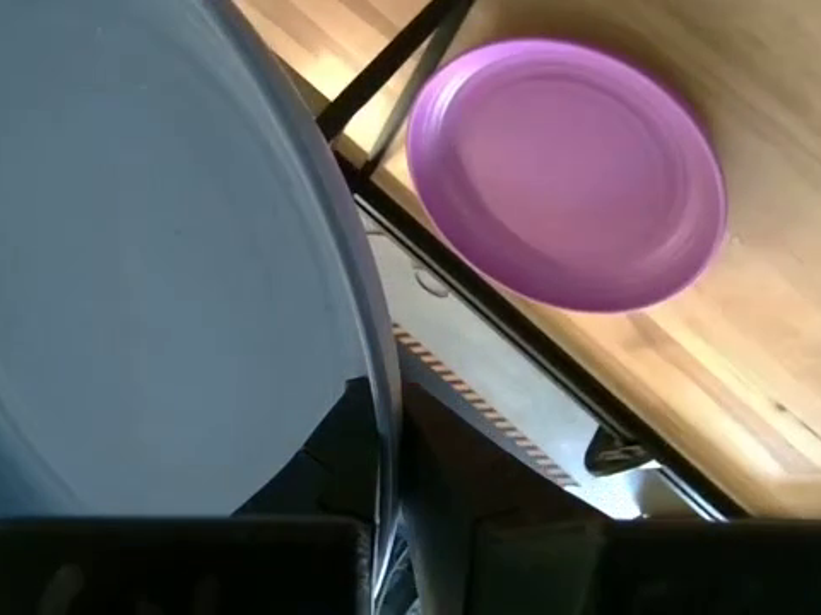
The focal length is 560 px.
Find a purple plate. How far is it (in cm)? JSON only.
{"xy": [568, 178], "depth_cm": 34.7}
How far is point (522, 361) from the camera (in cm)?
50.3
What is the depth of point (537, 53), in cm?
28.7
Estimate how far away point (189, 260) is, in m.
0.135
